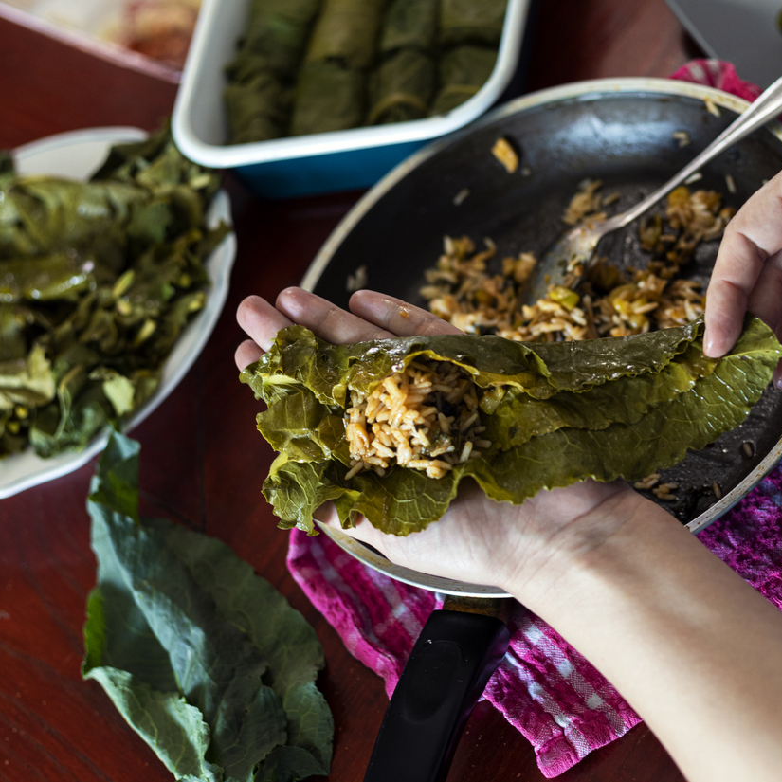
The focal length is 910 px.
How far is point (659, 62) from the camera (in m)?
0.548
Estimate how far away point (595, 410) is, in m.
0.365
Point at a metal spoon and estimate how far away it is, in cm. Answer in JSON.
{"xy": [733, 134], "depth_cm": 41.8}
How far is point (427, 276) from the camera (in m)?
0.506
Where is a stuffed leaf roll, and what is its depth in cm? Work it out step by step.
Location: (487, 417)
Opposite edges: (265, 436), (767, 383)
Apparent span = sqrt((767 - 265)**2 + (436 - 383)**2) = 505 px
Actual span ~ 20.1 cm
Distance = focal length * actual span / apparent span = 910 * 20.1 / 505 = 36.2 cm
